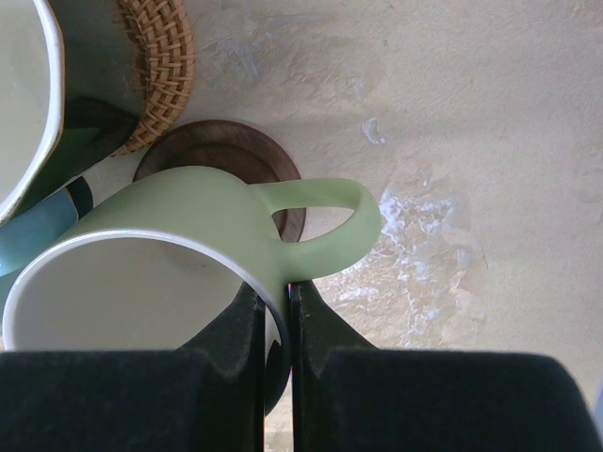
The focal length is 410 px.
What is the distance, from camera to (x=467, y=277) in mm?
243

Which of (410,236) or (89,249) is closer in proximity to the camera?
(89,249)

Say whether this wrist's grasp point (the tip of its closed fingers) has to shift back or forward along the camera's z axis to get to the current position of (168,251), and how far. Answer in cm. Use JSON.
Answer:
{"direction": "forward", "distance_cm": 2.3}

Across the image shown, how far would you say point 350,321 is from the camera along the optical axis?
24.7cm

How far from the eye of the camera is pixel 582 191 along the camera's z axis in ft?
0.76

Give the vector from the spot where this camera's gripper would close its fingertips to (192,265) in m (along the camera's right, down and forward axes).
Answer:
(-0.040, 0.000, 0.029)

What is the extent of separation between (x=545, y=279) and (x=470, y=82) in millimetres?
128

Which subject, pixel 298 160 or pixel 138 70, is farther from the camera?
pixel 298 160

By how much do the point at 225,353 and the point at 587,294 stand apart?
0.860 ft

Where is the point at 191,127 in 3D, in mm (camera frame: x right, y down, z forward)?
(-53, -47, 194)

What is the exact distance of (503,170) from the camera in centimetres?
22.2

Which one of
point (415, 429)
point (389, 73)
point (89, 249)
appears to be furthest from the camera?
point (389, 73)

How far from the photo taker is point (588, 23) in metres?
0.20

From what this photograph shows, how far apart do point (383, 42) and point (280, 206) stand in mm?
97

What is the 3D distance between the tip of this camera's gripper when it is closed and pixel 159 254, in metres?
0.06

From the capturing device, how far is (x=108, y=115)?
0.12 meters

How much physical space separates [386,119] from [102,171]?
0.476 feet

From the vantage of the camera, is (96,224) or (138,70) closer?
(96,224)

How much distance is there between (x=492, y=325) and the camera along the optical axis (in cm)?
25.7

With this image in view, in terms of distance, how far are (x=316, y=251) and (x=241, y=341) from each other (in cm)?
4.7

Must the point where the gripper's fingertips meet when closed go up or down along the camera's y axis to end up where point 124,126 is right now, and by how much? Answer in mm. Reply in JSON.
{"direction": "up", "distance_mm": 55}

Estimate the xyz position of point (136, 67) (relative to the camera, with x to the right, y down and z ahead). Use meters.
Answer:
(-0.072, -0.069, 0.174)

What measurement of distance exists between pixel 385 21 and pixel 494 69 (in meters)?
0.06

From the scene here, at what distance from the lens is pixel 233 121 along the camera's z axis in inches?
7.86

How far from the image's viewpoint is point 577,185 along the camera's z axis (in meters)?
0.23

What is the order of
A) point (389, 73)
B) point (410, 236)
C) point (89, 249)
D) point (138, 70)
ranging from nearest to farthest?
point (89, 249) < point (138, 70) < point (389, 73) < point (410, 236)

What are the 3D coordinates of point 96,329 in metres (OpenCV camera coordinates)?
(-0.072, 0.036, 0.139)
